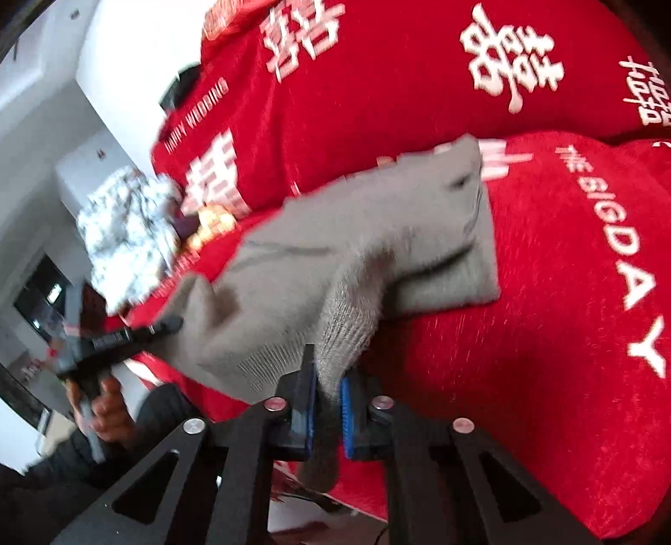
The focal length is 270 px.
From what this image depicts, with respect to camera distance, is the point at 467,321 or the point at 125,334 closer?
the point at 467,321

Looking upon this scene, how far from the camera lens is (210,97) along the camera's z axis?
64.0 cm

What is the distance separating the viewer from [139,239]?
826mm

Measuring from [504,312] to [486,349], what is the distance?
27 mm

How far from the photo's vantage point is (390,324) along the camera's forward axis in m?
0.182

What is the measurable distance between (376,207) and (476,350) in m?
0.203

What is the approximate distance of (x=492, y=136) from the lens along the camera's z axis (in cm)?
37.9

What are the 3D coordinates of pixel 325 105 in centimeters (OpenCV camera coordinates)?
(-1.8, -35.8, 48.7)

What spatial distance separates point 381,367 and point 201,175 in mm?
951

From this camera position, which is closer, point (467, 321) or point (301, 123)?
point (467, 321)

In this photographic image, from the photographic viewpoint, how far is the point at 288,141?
589 mm

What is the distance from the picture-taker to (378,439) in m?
0.066

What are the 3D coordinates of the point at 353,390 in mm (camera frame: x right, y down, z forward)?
(6, 42, 87)

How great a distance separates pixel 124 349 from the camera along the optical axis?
259 mm

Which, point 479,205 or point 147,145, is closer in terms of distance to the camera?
point 479,205

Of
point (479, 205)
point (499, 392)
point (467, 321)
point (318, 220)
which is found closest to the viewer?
point (499, 392)

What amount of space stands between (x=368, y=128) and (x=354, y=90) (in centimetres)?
8.5

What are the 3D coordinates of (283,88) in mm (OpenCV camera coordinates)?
(-119, -443, 516)

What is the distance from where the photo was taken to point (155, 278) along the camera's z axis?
74.4cm

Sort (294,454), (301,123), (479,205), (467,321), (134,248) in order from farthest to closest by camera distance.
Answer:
(134,248) > (301,123) > (479,205) > (467,321) > (294,454)

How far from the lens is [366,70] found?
403 mm

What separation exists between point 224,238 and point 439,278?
0.674 m

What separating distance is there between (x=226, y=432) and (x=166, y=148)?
1.181 metres
